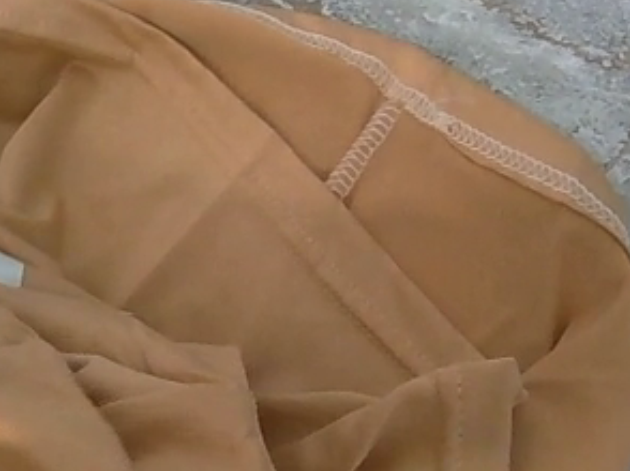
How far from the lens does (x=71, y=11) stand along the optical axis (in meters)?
0.268

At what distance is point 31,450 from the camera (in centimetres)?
13.3

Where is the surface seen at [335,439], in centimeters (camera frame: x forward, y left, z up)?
(19.6, -0.5, -4.9)

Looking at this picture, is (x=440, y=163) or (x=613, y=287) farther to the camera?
(x=440, y=163)

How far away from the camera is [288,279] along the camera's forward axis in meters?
0.245

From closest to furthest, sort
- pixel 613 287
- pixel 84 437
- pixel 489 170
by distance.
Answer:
pixel 84 437 → pixel 613 287 → pixel 489 170

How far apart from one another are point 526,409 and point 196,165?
125 millimetres

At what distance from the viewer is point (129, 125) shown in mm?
275

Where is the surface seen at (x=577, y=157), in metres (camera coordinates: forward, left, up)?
(0.234, -0.072, 0.021)

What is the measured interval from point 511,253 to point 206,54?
0.387 feet

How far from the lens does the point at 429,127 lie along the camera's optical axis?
251 mm

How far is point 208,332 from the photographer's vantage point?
0.244 meters

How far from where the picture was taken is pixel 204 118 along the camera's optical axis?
0.884ft

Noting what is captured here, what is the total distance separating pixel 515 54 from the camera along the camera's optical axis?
25.8cm

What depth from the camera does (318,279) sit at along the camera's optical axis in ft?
0.799

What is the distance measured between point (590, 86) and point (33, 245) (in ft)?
0.567

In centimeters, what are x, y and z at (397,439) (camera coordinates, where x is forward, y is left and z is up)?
(19.2, -1.9, -4.8)

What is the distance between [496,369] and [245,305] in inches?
3.31

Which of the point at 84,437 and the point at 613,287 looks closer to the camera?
the point at 84,437

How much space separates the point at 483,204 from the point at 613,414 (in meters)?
0.068

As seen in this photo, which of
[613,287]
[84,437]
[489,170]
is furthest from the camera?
[489,170]

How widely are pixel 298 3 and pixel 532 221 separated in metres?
0.110

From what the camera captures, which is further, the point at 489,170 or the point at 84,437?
the point at 489,170
